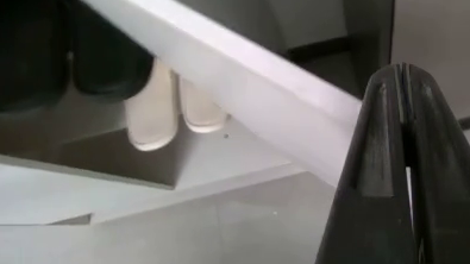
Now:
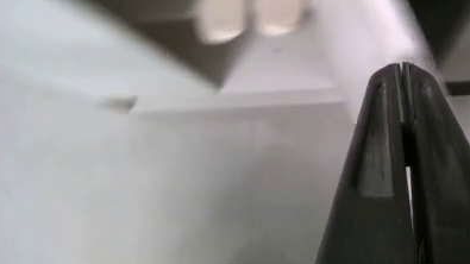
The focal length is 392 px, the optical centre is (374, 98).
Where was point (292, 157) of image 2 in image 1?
[262, 235]
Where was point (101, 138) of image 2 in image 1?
[64, 254]
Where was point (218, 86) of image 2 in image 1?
[172, 184]
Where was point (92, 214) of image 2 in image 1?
out of view
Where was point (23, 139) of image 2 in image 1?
out of view
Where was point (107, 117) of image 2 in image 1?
[68, 230]
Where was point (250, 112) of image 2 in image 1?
[213, 197]
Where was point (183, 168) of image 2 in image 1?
out of view
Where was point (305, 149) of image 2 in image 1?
[274, 224]
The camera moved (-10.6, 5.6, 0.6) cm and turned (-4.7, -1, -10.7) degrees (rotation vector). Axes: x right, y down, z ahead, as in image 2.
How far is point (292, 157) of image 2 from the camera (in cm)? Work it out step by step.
Same point in image 1: (262, 235)
Lens distortion: small
With the camera's turn undone = (262, 235) rotated by (4.7, 1, 10.7) degrees = (252, 178)
Shift in x = 252 - 292 = -40 px
Pixels from centre = 252 - 374 = -122 px
Depth = (focal length * move right - pixels from centre * move ahead) / shift = (392 * (-10.6) - (-122) * 0.6) / (-40) = (-4155.2 - (-73.2)) / (-40) = -4082 / (-40) = 102.0 cm
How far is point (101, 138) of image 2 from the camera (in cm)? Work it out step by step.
Same point in image 1: (64, 254)
Lens distortion: small
With the camera's turn undone = (64, 254) rotated by (4.7, 1, 10.7) degrees = (62, 159)
Shift in x = 62 - 101 = -39 px
Pixels from centre = 62 - 374 = -312 px
Depth = (focal length * move right - pixels from centre * move ahead) / shift = (392 * (-10.6) - (-312) * 0.6) / (-39) = (-4155.2 - (-187.2)) / (-39) = -3968 / (-39) = 101.7 cm
